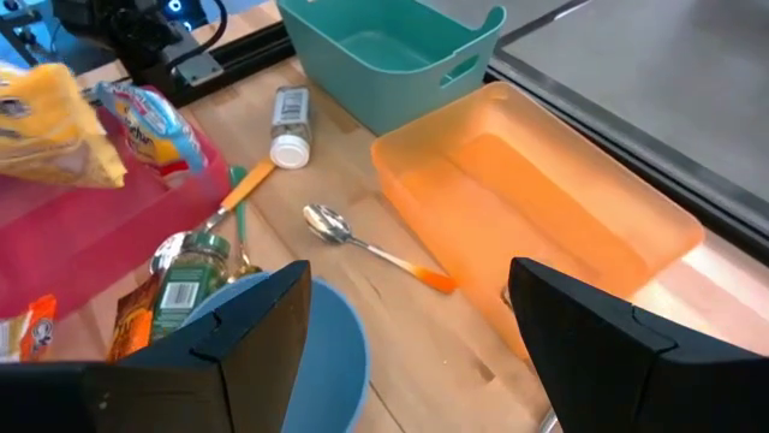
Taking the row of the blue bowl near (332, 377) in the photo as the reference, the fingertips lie above it.
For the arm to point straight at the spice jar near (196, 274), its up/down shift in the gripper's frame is 11.9 cm down.
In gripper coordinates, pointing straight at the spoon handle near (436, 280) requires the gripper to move down.
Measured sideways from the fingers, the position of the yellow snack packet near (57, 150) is 24.0 cm to the left.
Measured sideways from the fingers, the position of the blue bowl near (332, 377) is 5.2 cm to the left.
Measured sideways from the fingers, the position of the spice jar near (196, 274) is 17.8 cm to the left.
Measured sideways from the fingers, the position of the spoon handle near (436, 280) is 4.1 cm to the right.
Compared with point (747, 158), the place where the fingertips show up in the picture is lower.
